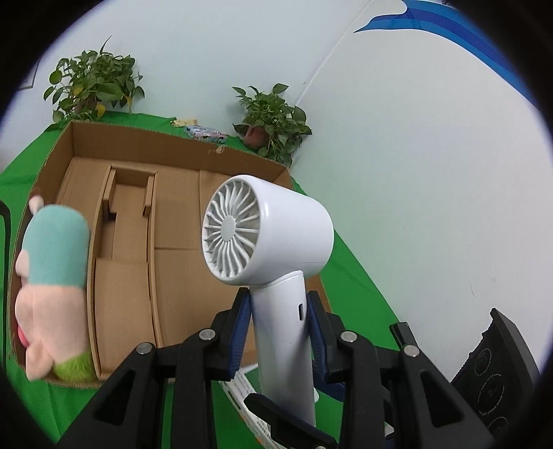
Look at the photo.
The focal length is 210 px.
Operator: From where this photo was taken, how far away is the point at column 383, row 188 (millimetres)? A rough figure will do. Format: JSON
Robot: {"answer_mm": 661}
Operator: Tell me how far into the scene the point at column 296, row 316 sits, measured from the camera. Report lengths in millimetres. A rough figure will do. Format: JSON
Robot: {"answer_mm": 99}
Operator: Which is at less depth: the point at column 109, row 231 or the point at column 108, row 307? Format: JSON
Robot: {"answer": "point at column 108, row 307"}
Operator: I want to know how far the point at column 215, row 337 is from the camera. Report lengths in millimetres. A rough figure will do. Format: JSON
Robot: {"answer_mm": 76}
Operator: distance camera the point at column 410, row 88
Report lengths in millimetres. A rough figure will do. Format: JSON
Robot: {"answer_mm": 528}
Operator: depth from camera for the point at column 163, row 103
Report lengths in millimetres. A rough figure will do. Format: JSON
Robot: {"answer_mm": 828}
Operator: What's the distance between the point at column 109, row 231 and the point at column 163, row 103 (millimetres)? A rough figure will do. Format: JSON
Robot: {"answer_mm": 1003}
